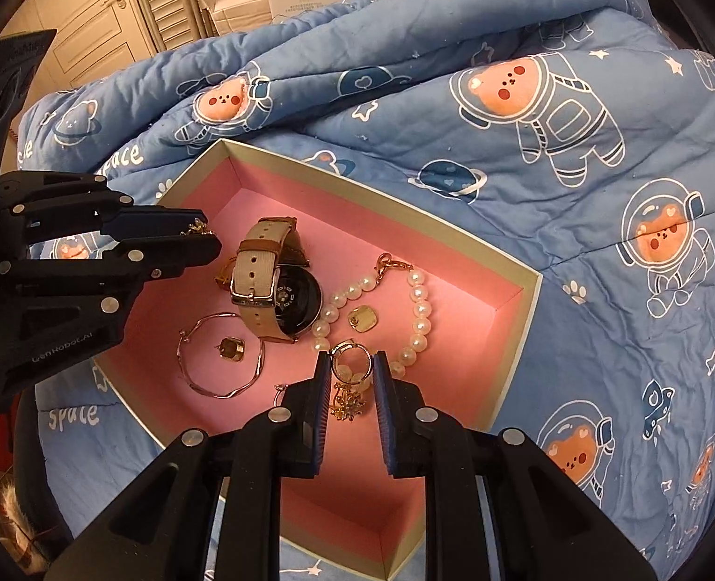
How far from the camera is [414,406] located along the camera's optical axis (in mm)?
88

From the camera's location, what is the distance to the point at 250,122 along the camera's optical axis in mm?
180

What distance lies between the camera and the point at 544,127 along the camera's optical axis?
0.394 ft

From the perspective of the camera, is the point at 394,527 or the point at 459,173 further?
the point at 459,173

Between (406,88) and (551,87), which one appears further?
(406,88)

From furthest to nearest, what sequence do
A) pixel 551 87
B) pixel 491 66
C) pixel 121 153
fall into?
pixel 121 153 → pixel 491 66 → pixel 551 87

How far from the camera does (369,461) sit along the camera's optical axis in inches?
5.06

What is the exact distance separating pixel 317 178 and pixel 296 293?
0.063m

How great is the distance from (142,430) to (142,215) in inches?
5.11

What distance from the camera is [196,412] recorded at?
0.135 meters

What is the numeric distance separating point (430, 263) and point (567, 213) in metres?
0.108

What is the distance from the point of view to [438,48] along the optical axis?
140mm

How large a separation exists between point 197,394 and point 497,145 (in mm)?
234

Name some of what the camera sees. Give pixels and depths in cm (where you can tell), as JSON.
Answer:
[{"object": "pearl bracelet", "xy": [416, 310]}, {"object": "blue astronaut-print quilt", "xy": [585, 193], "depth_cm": 13.5}, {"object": "thin bangle", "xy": [220, 357]}, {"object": "gold hoop earring", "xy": [351, 365]}, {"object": "beige-strapped watch", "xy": [276, 287]}]

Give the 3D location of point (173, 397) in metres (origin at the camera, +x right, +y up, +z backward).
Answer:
(-0.107, -0.063, -0.135)

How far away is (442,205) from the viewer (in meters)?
0.183

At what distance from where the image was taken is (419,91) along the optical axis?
15.5cm

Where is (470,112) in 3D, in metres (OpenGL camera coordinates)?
(0.070, 0.108, -0.141)
